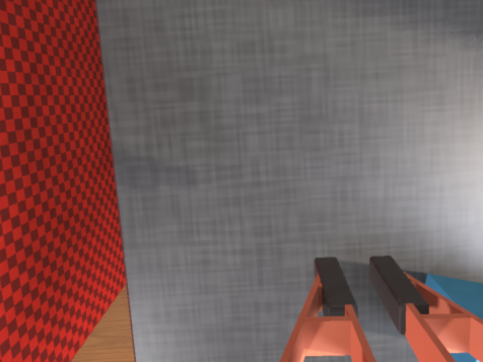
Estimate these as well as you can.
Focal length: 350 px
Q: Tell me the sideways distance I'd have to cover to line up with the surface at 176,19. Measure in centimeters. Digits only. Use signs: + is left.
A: 8.9
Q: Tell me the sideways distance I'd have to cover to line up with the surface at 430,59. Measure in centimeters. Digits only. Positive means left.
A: -6.2
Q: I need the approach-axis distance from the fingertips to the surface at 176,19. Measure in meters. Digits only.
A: 0.074
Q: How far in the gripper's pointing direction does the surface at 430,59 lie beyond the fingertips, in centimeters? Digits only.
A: 7.5
